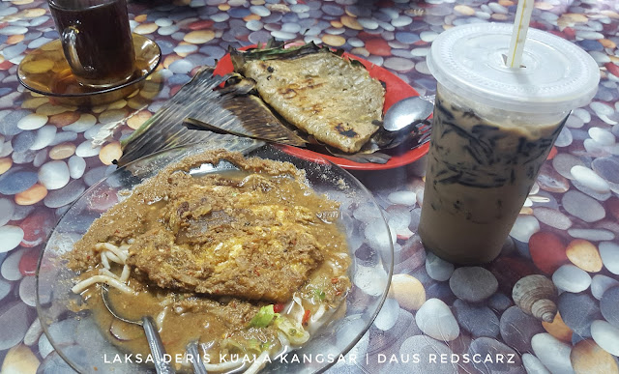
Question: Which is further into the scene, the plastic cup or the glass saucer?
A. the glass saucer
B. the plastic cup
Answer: A. the glass saucer

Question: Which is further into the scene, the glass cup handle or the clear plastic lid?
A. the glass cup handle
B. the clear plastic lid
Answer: A. the glass cup handle

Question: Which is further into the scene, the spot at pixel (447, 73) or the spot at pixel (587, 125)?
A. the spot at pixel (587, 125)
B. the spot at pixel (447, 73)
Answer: A. the spot at pixel (587, 125)

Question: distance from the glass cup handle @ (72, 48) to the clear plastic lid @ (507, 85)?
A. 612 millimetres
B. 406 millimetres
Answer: B. 406 millimetres

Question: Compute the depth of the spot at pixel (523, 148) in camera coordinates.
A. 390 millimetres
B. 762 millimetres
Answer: A. 390 millimetres

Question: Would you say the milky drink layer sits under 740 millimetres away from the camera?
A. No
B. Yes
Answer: B. Yes

